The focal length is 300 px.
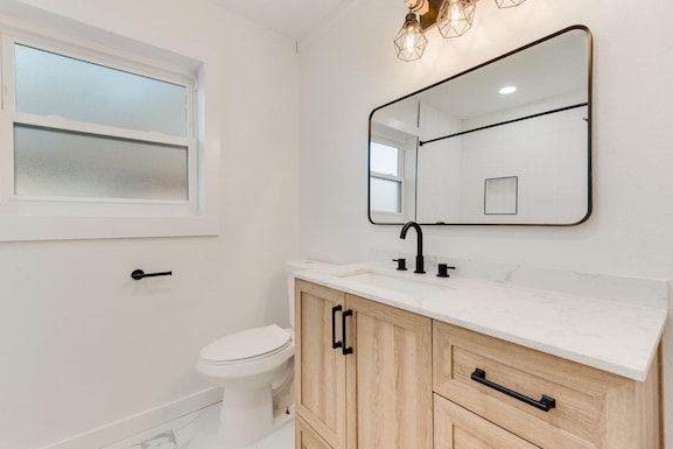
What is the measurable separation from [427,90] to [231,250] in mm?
1497

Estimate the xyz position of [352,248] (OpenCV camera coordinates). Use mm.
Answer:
(102, 150, 1875)

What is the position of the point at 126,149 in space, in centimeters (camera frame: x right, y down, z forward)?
(-121, -43, 176)

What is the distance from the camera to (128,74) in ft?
5.86

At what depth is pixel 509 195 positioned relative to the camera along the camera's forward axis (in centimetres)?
119

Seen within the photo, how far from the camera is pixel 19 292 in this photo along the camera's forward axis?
1.40m

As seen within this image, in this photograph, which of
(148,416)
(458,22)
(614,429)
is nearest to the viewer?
(614,429)

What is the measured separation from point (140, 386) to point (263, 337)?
73 centimetres

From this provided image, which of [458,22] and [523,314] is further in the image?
[458,22]

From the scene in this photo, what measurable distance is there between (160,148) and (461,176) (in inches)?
68.1

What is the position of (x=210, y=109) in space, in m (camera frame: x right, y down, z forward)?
(-0.78, -0.72, 1.89)

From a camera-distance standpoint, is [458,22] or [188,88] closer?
[458,22]

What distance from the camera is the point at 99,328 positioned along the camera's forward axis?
5.21 feet

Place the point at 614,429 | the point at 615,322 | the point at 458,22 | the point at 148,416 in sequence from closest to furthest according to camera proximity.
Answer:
the point at 614,429, the point at 615,322, the point at 458,22, the point at 148,416

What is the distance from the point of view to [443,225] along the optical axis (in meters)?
1.41

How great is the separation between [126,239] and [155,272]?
24 centimetres

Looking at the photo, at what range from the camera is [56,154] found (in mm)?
1577

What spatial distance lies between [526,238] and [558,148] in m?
0.33

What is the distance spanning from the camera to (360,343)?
108cm

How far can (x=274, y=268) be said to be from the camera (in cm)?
221

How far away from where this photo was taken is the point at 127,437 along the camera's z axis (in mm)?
1650

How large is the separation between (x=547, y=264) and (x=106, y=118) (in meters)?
2.24

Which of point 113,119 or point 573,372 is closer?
point 573,372
